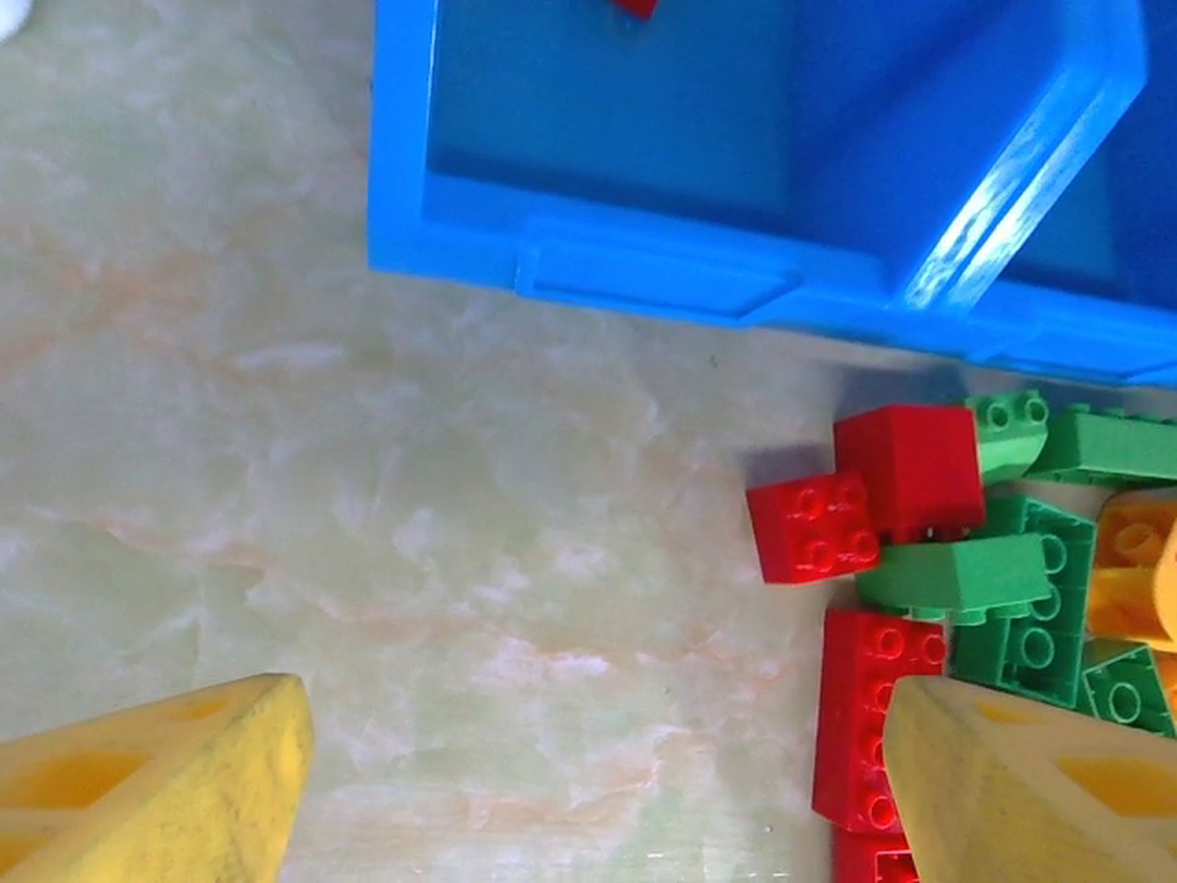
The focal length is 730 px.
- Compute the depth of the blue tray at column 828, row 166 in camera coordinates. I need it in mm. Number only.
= 238
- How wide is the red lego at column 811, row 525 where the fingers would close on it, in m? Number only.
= 0.035
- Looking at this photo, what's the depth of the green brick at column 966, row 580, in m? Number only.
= 0.201
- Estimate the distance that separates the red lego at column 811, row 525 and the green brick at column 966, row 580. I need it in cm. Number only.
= 4.5
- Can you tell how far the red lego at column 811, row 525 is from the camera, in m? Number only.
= 0.222
